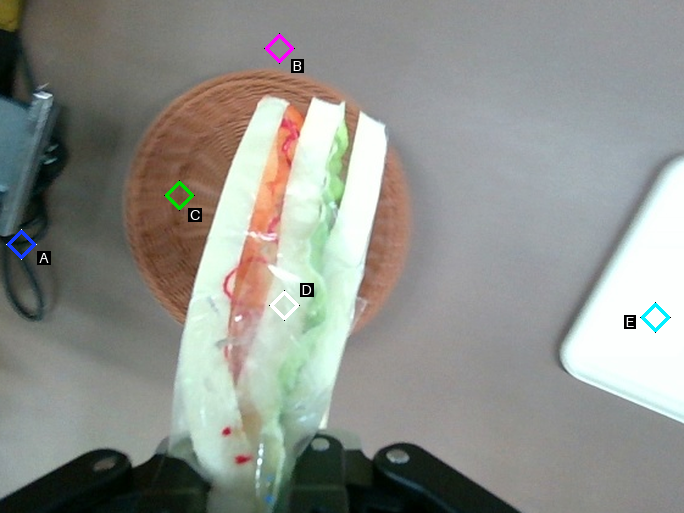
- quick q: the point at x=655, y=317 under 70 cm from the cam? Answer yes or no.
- yes
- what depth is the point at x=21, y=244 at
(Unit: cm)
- About 55.2 cm.
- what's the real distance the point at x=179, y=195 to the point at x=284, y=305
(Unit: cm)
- Roughly 42.1 cm.
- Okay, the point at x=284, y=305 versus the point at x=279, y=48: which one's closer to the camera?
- The point at x=284, y=305 is the nearer one.
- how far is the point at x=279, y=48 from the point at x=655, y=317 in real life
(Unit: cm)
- approx 49.6 cm
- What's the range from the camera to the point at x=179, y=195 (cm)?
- It's about 52.0 cm away.
